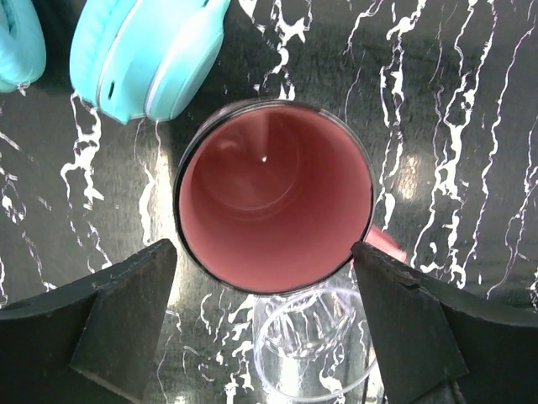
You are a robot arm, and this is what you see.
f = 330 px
In a pixel editor, which arrow, left or right, would you hold to drag a marker placed on the round pink mug at (x=273, y=202) over to the smooth teal cat-ear headphones at (x=143, y=50)?
Answer:
Left
Scanning the photo from top to bottom, do you reach the smooth teal cat-ear headphones at (x=143, y=50) before the round pink mug at (x=273, y=202)?
Answer:
Yes
Swiping the smooth teal cat-ear headphones at (x=143, y=50) away from the gripper: left or right, from the camera's view?
Answer:
Left
With depth measured from the camera, does `depth(the smooth teal cat-ear headphones at (x=143, y=50)) > depth(the round pink mug at (x=273, y=202))` hold?
Answer:
No
With a depth crop keeping only points farther than some threshold, which of the smooth teal cat-ear headphones at (x=143, y=50) or the round pink mug at (x=273, y=202) could be kept while the other is removed?
Answer:
The round pink mug
